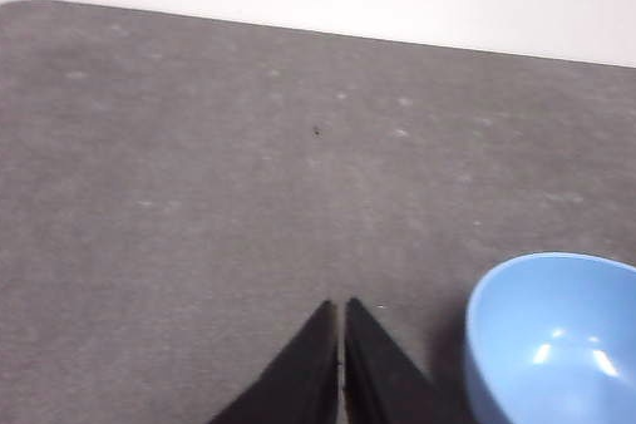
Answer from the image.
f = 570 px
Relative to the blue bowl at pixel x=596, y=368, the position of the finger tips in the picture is higher.
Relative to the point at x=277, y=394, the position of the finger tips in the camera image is higher.
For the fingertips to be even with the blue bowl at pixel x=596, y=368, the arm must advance 129mm.
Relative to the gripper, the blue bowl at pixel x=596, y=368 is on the right.
